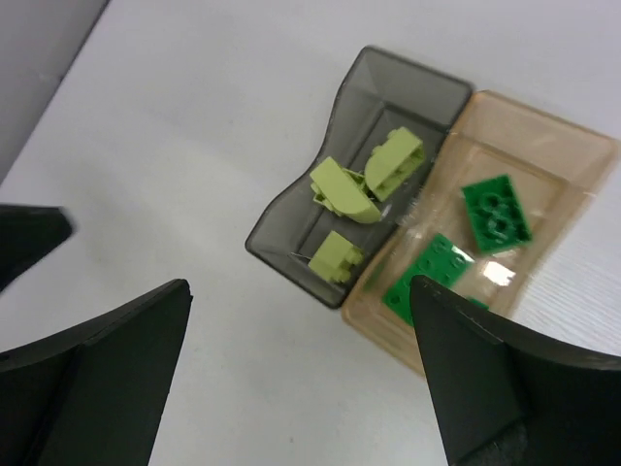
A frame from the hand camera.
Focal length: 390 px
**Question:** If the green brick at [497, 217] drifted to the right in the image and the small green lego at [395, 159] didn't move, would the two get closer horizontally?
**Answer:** No

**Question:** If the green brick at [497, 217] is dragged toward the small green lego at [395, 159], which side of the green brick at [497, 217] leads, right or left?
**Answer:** Left

